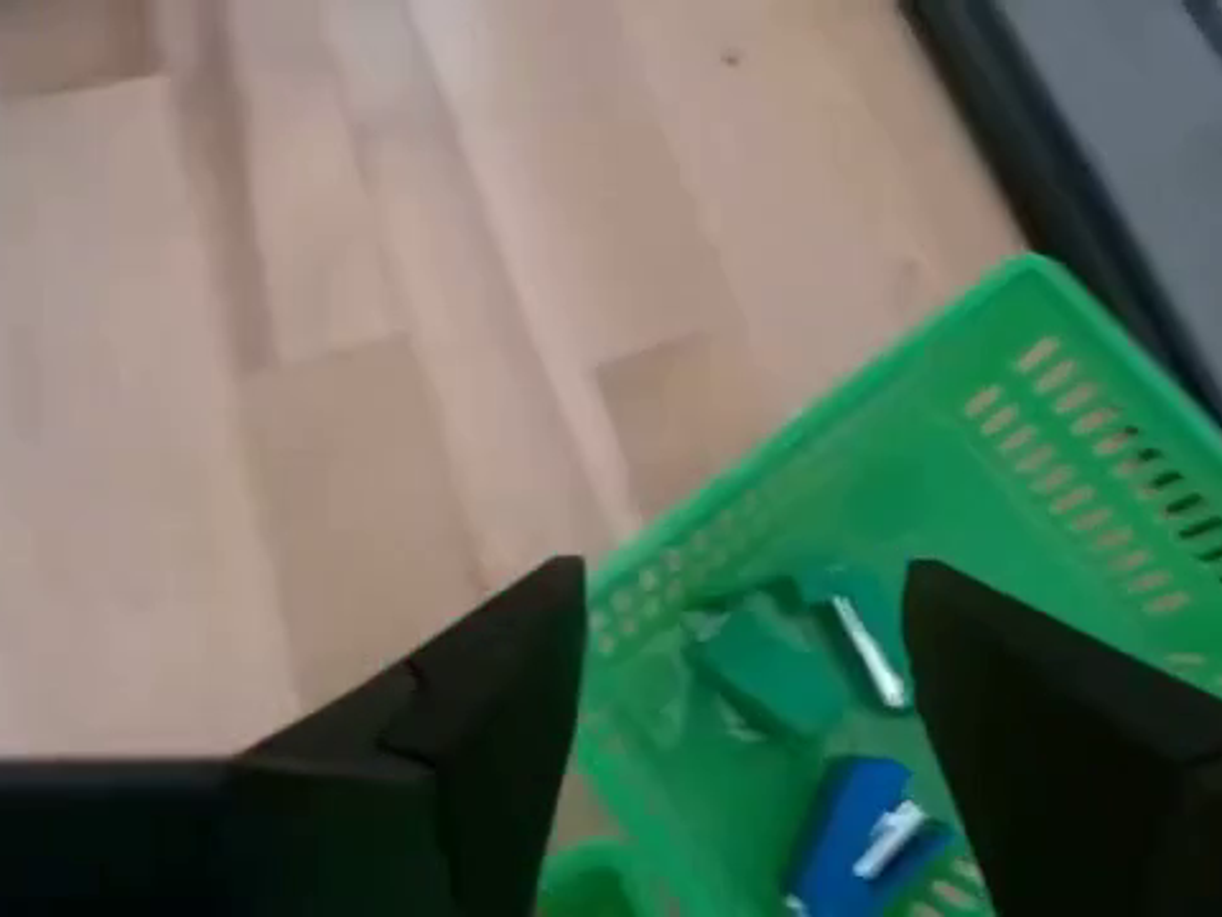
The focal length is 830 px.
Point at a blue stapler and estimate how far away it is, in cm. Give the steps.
Location: (854, 829)
Edge pixels: (813, 825), (925, 867)
Span in the image = sqrt((925 - 813)**2 + (867 - 825)**2) = 120 px
Actual span ~ 2.7 cm
Depth = focal length * actual span / span in the image = 830 * 2.7 / 120 = 18.7 cm
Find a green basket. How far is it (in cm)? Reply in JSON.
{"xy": [1088, 383], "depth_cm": 19.7}
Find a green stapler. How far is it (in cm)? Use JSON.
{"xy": [772, 668], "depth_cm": 19.9}
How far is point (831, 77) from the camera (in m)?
0.274
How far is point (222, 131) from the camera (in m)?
0.245
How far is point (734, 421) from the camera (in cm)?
23.2
